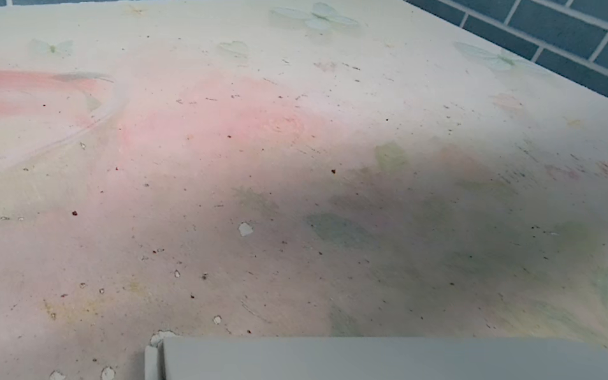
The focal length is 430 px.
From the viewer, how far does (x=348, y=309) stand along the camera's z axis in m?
0.253

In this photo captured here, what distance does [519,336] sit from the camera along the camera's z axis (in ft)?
0.907

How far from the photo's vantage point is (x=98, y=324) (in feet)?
0.623

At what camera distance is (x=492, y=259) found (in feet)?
1.084

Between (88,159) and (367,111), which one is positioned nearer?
(88,159)

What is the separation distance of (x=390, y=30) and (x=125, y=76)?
1.336ft

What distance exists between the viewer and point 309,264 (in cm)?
27.1

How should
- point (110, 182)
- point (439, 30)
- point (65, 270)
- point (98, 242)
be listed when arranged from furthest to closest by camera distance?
1. point (439, 30)
2. point (110, 182)
3. point (98, 242)
4. point (65, 270)

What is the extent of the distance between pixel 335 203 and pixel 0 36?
366 mm

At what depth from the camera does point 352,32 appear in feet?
2.095

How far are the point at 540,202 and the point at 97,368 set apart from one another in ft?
1.199

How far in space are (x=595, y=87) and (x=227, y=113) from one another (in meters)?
0.552

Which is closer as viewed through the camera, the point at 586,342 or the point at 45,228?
the point at 45,228

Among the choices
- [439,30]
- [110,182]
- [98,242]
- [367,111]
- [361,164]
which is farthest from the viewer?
[439,30]

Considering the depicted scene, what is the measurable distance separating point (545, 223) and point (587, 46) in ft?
1.425

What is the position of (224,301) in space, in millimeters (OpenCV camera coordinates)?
(-43, 57, 228)

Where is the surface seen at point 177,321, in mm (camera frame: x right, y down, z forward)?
(-64, 63, 207)

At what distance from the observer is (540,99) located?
0.595 meters

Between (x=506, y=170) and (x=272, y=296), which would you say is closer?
(x=272, y=296)

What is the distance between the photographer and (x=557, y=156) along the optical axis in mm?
486

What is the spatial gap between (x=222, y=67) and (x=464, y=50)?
35.9 cm

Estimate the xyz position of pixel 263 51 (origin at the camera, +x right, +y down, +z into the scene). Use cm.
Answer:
(-5.2, -14.2, 52.3)

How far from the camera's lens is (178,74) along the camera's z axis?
42.8cm
